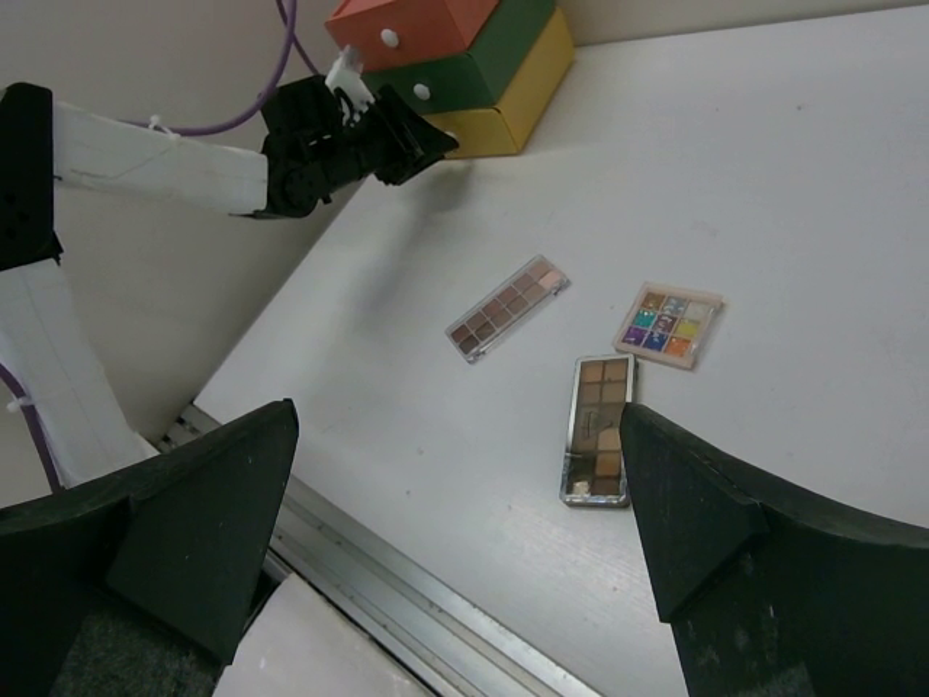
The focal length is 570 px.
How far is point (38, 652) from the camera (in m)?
0.067
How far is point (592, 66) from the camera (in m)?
0.767
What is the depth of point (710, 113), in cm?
60.9
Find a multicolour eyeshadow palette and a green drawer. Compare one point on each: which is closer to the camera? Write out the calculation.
Multicolour eyeshadow palette: at (669, 320), depth ≈ 48.5 cm
Green drawer: at (466, 80), depth ≈ 67.0 cm
Compare the depths: 48.5 < 67.0
Closer to the camera: multicolour eyeshadow palette
